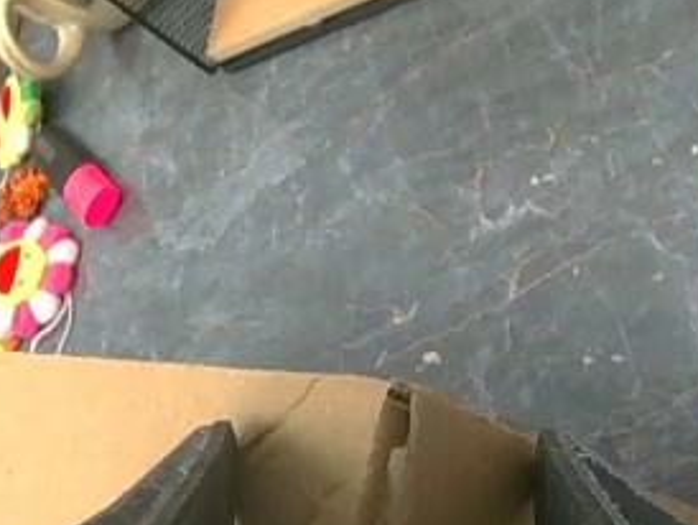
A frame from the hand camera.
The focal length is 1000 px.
Prompt: Pixel (118, 85) further away than pixel (309, 8)?
Response: Yes

Prompt: Pixel (689, 143) further away than pixel (388, 510)?
Response: Yes

Prompt: Pixel (689, 414) further away than pixel (8, 363)?
Response: Yes

Prompt: Tell me the distance between pixel (689, 143) and pixel (118, 85). Reply in plain English.
Response: Just about 36.3 cm.

Prompt: Give the depth of pixel (327, 358) relative to the camera. Reply in plain English.
Response: I'd say 39.6 cm.

